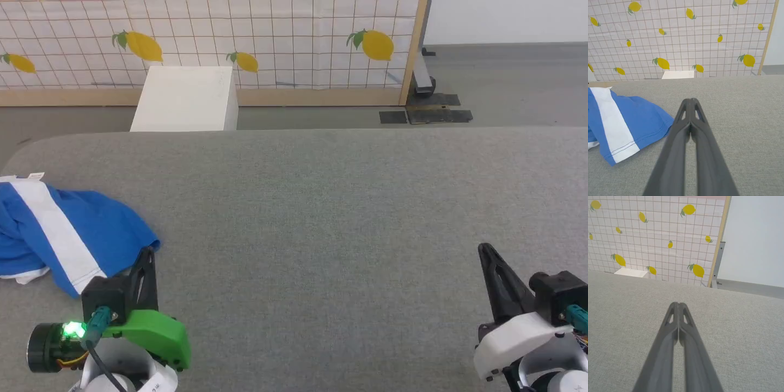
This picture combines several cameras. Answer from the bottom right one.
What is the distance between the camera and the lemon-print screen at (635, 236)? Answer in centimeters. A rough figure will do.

87 cm from the camera.

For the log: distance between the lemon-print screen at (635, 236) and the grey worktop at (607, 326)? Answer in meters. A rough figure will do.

I'd say 0.77 m.

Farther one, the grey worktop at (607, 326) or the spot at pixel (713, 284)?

The spot at pixel (713, 284), it's more distant.

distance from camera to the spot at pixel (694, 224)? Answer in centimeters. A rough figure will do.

Around 78 cm.

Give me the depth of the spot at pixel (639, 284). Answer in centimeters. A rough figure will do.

The depth is 43 cm.

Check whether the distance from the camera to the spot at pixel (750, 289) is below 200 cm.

yep

